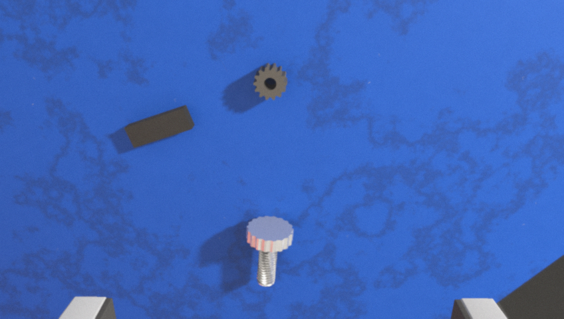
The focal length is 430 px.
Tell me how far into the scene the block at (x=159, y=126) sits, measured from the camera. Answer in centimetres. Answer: 41.7 centimetres
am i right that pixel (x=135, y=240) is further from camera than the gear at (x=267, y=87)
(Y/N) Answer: Y
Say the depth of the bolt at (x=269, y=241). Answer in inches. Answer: 16.8 inches
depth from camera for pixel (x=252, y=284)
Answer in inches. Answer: 19.9 inches
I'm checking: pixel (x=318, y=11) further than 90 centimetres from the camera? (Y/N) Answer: N
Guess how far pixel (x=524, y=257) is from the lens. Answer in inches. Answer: 18.9 inches
